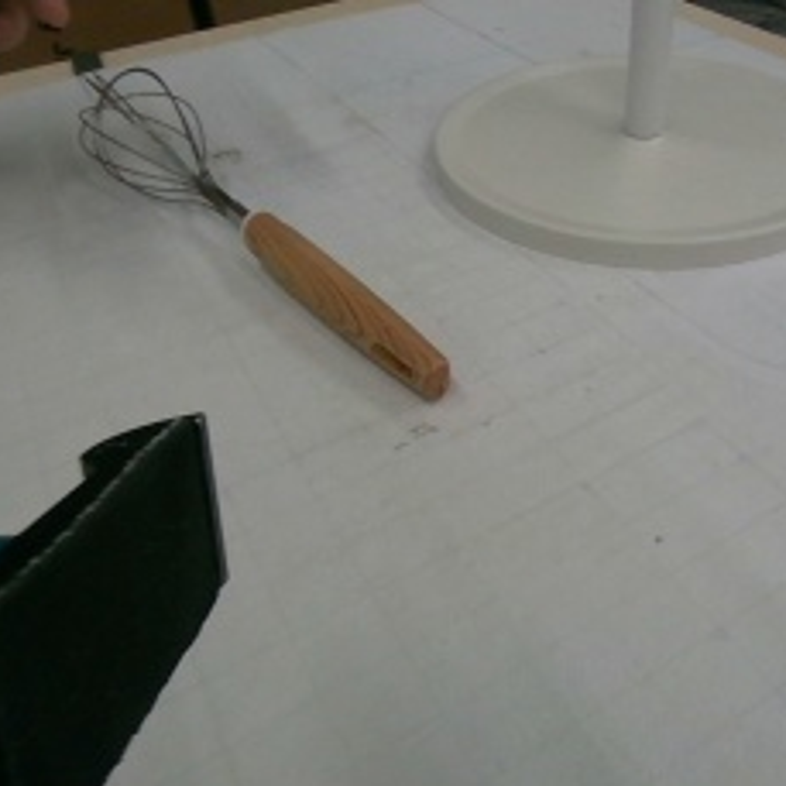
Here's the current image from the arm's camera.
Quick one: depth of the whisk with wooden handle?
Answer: 42.5 centimetres
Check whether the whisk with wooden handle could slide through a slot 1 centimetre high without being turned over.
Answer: no
